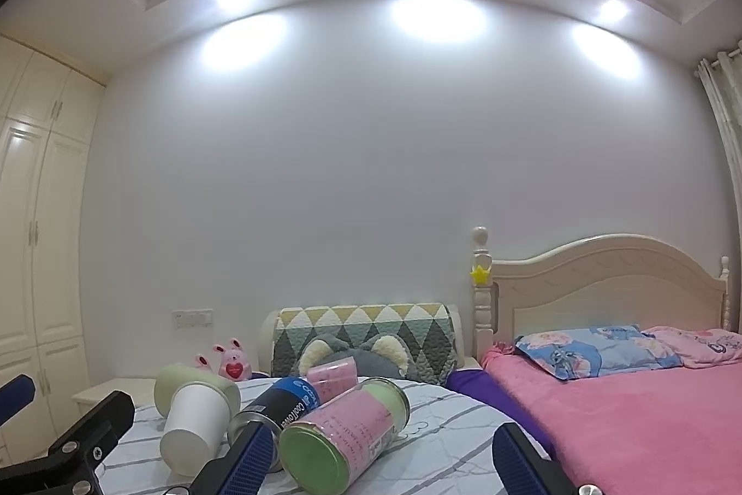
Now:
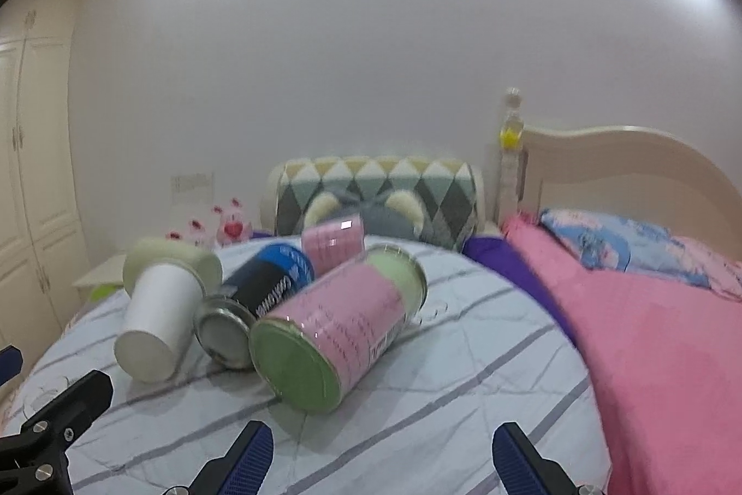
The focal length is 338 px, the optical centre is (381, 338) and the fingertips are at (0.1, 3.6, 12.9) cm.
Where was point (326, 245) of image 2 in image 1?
[327, 381]
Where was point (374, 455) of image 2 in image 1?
out of view
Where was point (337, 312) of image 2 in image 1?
[344, 421]
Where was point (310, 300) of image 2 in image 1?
[324, 413]
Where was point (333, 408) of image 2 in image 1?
[342, 492]
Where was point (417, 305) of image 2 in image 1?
[402, 422]
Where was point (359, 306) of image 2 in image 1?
[359, 418]
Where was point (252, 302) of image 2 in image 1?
[277, 417]
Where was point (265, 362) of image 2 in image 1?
[291, 459]
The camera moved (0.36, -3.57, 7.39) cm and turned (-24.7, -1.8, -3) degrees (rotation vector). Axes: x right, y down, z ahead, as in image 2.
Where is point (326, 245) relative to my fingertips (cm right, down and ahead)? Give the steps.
Match in image 1: (327, 381)
Lens distortion: too large to triangulate
Depth ≈ 34.5 cm
Right of the camera ≈ -5.8 cm
Down from the camera ≈ -9.9 cm
From the fingertips = (right, down, depth) - fingertips = (-5.8, -9.9, 34.5) - (0.1, 3.6, 12.9) = (-5.9, -13.5, 21.6) cm
Is that point where the fingertips would close? no
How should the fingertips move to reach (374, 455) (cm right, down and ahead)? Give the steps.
Match in image 1: out of view, so can't triangulate
Depth ≈ 16.8 cm
Right of the camera ≈ -0.4 cm
Down from the camera ≈ 6.1 cm
From the fingertips = (right, down, depth) - fingertips = (-0.4, 6.1, 16.8) - (0.1, 3.6, 12.9) = (-0.5, 2.5, 3.9) cm
Is that point where the fingertips would close? no
